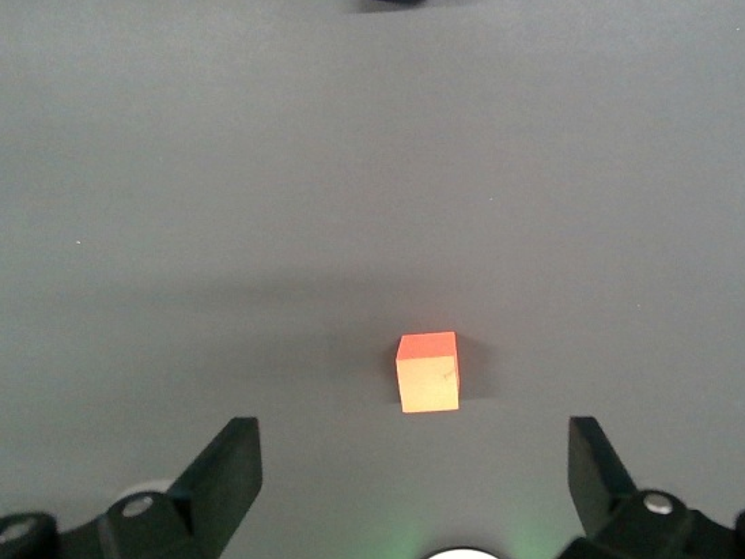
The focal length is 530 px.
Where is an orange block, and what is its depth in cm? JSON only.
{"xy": [427, 363], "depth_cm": 55.0}
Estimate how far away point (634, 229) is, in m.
0.561
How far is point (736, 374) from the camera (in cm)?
59.9
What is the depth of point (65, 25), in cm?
52.9
